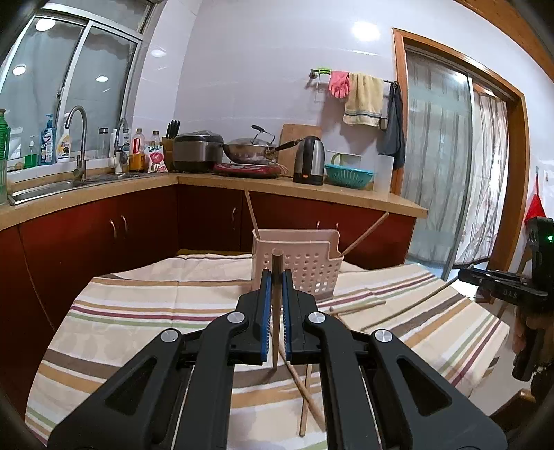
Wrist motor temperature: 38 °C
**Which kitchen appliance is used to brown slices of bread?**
A toaster

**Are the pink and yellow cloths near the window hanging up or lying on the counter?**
They are hanging up on the wall.

**How far away does the striped tablecloth seen at (139, 312) sit from the point where this was shot? (Unit: mm) Just the number.**
317

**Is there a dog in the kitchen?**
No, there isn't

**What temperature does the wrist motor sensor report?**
38 °C

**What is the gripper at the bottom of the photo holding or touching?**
A thin, dark stick

